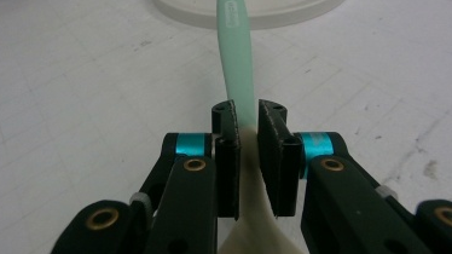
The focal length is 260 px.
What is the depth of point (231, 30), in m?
0.150
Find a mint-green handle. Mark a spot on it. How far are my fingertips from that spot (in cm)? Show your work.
Where the fingertips would meet: pixel (240, 128), depth ~ 11.2 cm
Mint-green handle: pixel (233, 26), depth ~ 15.1 cm
Forward = object depth - fingertip depth = 15.1 - 11.2 = 3.9 cm
Right of the fingertips ~ -0.1 cm
Down from the fingertips ~ -5.7 cm
Distance = sqrt(forward**2 + right**2 + down**2) = sqrt(3.9**2 + (-0.1)**2 + (-5.7)**2) = 6.9 cm
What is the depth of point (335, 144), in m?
0.079
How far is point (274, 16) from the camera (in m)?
0.205
